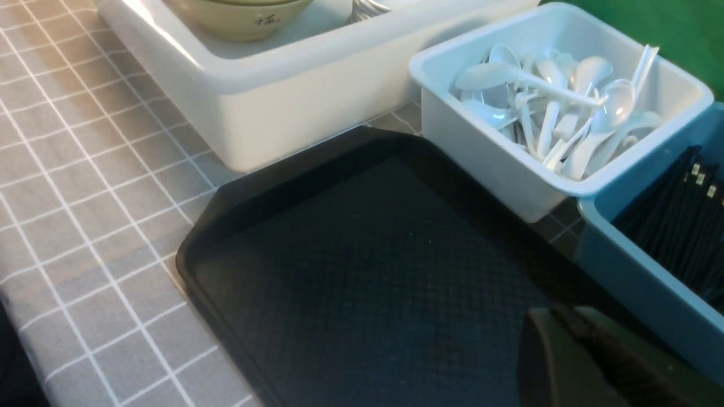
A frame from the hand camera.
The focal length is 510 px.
Is the surface at (188, 241) less than 20 centimeters away from where the picture was taken?
Options: Yes | No
-> No
Which is nearer in depth, the surface at (228, 356) or the surface at (110, 40)?
Options: the surface at (228, 356) | the surface at (110, 40)
-> the surface at (228, 356)
which one is more distant the surface at (623, 121) or the surface at (583, 24)
Options: the surface at (623, 121) | the surface at (583, 24)
-> the surface at (583, 24)
Range to the surface at (631, 191)?
Options: 28.4 centimeters | 54.7 centimeters | 14.7 centimeters
-> 54.7 centimeters
How far back from the lens is the surface at (535, 386)?
Options: 9.4 centimeters | 6.1 centimeters
-> 9.4 centimeters
